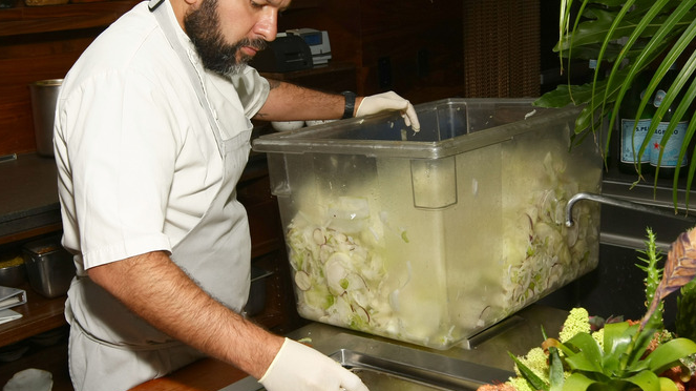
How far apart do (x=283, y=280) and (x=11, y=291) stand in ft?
2.94

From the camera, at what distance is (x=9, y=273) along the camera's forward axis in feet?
6.79

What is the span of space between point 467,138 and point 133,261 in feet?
1.58

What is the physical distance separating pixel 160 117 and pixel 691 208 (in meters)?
1.12

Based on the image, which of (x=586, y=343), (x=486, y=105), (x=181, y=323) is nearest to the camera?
(x=586, y=343)

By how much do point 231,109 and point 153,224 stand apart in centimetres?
43

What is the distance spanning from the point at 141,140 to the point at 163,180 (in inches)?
2.4

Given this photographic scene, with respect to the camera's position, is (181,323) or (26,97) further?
(26,97)

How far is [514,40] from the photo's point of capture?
11.4 feet

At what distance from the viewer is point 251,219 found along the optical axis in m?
2.50

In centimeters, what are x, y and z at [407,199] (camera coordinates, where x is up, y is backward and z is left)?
(-1, -111, -8)

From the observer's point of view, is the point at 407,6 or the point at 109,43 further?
the point at 407,6

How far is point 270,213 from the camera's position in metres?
2.56

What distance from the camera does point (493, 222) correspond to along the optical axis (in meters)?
1.19

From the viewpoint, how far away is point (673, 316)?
154cm

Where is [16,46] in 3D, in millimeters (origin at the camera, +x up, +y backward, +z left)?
(462, -2433, 1031)

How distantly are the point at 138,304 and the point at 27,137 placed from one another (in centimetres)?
166

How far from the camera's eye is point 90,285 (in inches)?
56.3

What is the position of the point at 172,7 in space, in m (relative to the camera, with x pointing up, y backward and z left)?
(0.31, -1.29, 0.29)

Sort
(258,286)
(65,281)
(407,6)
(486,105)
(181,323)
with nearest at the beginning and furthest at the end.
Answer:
(181,323), (486,105), (65,281), (258,286), (407,6)

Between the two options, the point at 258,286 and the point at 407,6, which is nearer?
the point at 258,286

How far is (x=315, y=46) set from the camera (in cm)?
289

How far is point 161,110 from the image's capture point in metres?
1.13
